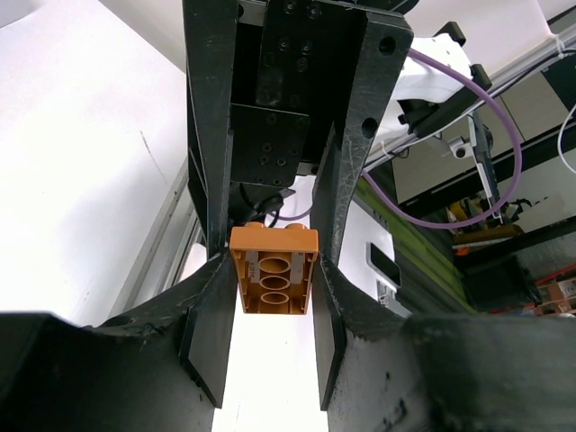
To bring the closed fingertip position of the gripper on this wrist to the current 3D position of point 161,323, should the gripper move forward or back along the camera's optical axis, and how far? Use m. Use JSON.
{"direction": "back", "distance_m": 0.078}

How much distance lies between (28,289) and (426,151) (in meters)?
4.147

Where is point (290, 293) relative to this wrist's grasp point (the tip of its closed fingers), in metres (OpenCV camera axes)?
(0.007, 0.018, 0.015)

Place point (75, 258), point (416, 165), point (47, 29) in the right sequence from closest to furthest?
point (75, 258) → point (47, 29) → point (416, 165)

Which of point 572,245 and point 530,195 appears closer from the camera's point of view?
point 572,245

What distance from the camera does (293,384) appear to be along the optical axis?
58.2 centimetres

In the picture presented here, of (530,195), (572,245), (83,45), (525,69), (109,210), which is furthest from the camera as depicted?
(530,195)

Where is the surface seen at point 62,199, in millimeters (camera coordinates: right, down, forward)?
(-284, -25, 441)

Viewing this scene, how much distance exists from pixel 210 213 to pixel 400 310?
88.4cm

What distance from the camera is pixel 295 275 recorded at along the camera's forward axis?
15.0cm

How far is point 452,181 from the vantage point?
3.699m

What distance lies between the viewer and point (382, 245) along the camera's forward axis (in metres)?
1.028

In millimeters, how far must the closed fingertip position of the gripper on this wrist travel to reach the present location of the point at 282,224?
584

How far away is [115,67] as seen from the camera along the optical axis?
59.7 centimetres

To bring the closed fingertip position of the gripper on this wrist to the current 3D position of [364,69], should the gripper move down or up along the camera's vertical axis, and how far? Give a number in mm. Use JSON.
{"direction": "up", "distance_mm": 80}

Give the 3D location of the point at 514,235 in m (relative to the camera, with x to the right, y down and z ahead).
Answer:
(2.401, 0.171, 3.715)

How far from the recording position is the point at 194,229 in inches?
22.94

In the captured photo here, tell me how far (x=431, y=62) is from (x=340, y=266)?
1.752ft

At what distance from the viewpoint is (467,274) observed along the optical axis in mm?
4006

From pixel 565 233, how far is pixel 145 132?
13.127 ft

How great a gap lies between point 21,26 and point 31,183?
0.257 metres

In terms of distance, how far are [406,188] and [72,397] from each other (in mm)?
4250

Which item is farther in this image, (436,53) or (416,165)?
(416,165)

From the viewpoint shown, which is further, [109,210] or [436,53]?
[109,210]

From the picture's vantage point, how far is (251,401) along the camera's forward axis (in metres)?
0.513

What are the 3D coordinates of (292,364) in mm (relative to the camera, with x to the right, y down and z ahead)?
(7, 246, 599)

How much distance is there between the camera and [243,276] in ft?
0.490
